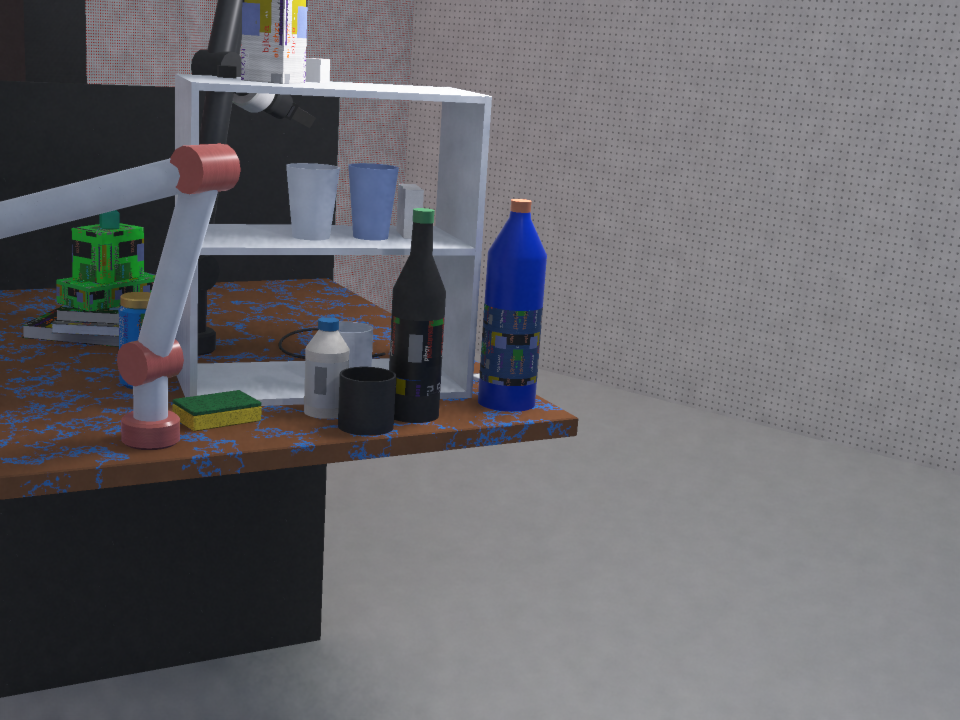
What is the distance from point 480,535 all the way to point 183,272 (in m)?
2.220

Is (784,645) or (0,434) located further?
(784,645)

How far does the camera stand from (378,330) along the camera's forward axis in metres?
2.296

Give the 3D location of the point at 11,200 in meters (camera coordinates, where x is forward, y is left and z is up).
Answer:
(1.506, 0.567, 0.193)

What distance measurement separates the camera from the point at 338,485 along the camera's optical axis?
3.941 meters

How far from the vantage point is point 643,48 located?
489.2 cm

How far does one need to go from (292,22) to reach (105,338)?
646mm

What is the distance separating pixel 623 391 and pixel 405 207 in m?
3.406

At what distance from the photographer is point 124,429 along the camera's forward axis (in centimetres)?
160.0

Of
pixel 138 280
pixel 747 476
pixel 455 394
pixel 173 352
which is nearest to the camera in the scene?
pixel 173 352

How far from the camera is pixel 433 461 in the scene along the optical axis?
421.5 cm

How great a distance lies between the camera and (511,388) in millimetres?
1852

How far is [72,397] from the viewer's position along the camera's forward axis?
1790mm

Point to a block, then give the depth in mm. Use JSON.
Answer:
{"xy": [317, 70], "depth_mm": 1855}

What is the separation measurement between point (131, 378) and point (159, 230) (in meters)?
1.006

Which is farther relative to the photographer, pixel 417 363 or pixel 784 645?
pixel 784 645

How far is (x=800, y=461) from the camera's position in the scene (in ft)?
14.657

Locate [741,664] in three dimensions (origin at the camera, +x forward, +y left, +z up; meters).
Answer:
(2.975, -0.626, -0.729)
